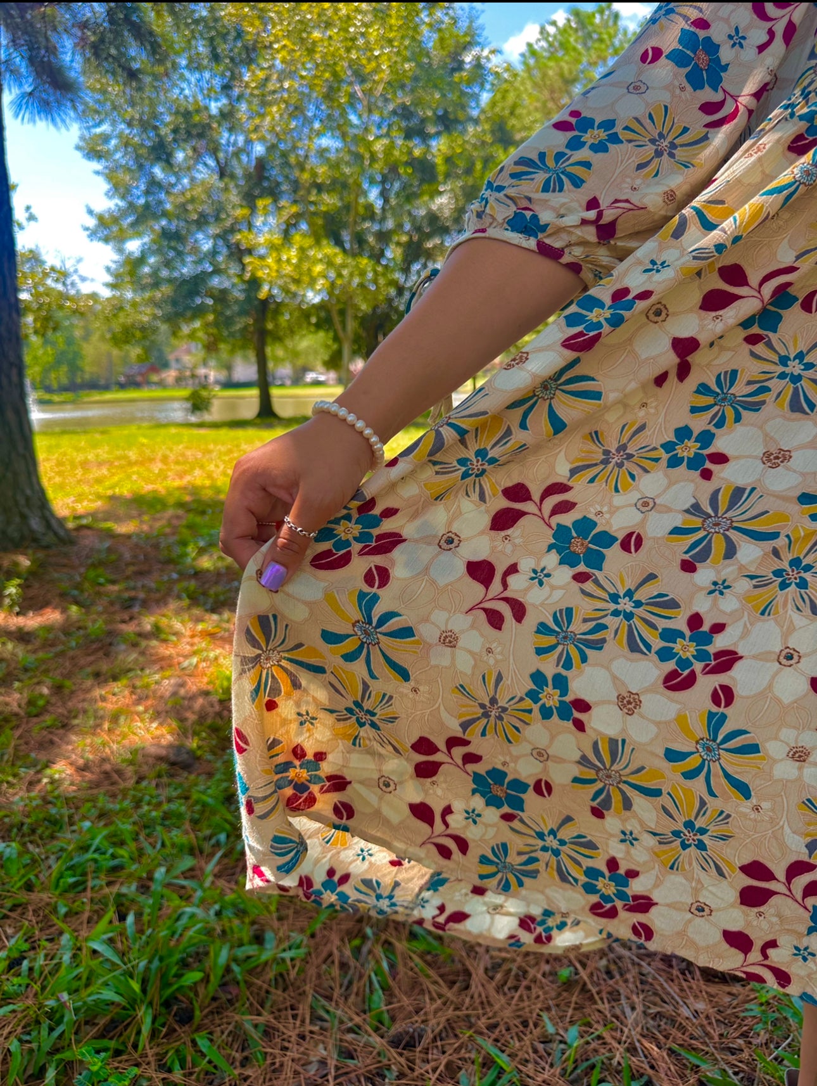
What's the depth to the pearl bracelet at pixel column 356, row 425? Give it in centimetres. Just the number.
60.8

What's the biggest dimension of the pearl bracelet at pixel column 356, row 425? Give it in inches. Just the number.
2.5

